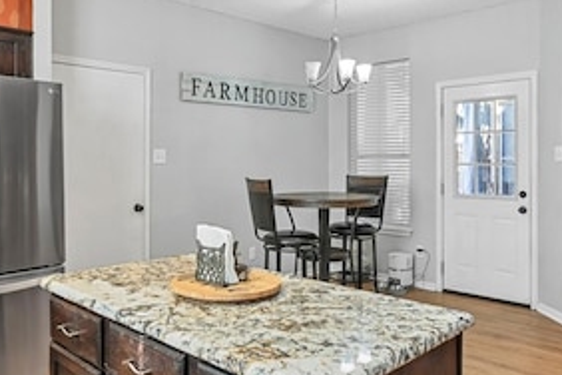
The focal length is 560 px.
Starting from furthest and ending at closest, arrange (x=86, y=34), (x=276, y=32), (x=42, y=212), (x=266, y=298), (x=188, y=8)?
(x=276, y=32), (x=188, y=8), (x=86, y=34), (x=42, y=212), (x=266, y=298)

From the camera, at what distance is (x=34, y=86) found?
305cm

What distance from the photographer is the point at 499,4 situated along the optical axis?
16.4ft

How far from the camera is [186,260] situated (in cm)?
230

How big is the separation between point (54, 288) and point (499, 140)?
432 cm

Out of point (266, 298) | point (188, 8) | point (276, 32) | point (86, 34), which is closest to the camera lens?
point (266, 298)

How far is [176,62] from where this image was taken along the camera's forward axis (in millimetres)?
4685

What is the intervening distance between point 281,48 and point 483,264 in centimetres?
285

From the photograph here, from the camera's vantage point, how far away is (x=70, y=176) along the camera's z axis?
3.97 meters

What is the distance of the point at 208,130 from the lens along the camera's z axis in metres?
5.00

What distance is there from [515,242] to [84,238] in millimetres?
3626

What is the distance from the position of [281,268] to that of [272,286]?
3.87 meters

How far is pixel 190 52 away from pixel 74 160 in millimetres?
1451

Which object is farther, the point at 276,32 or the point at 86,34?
the point at 276,32

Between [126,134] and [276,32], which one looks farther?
[276,32]

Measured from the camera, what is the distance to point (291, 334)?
1418 millimetres

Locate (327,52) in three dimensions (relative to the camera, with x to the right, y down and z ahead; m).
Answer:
(0.51, -1.51, 6.24)

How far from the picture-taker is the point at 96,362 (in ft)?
5.57

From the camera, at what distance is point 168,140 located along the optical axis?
183 inches

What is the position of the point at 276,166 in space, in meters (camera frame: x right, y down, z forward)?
(-0.07, -0.22, 5.73)

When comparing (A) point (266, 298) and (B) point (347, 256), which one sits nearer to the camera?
(A) point (266, 298)

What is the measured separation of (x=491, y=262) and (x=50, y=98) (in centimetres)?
402

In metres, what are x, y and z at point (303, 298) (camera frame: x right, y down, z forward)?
(0.07, 0.34, 1.78)
